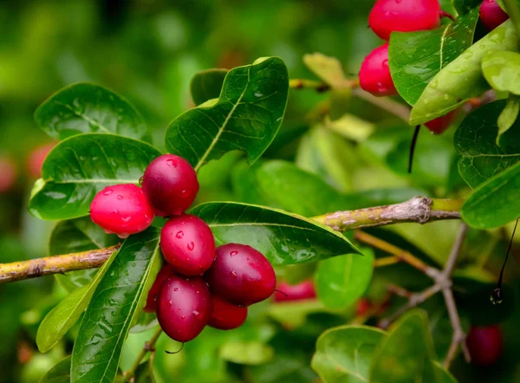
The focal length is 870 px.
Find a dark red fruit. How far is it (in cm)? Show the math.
Location: (241, 275)
Edge pixels: (214, 262), (274, 289)
Size in the image = sqrt((274 - 214)^2 + (289 - 262)^2) = 66 px
Physical size: about 2.1 cm
Depth = focal length * physical size / size in the image = 870 * 2.1 / 66 = 27.7 cm
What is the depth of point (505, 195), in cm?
26.1
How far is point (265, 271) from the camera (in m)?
0.28
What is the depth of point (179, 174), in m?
0.28
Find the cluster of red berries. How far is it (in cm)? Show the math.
Location: (185, 253)
Edge pixels: (133, 185), (241, 324)
Size in the image = sqrt((241 - 133)^2 + (324 - 185)^2) = 176 px
Physical size: about 5.7 cm
Depth = focal length * physical size / size in the image = 870 * 5.7 / 176 = 28.2 cm
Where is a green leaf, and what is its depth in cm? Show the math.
Location: (273, 231)
Edge pixels: (190, 212), (358, 250)
Size in the image = sqrt((358 - 190)^2 + (250 - 212)^2) = 172 px
Physical size: about 5.8 cm
Depth = focal length * physical size / size in the image = 870 * 5.8 / 172 = 29.3 cm
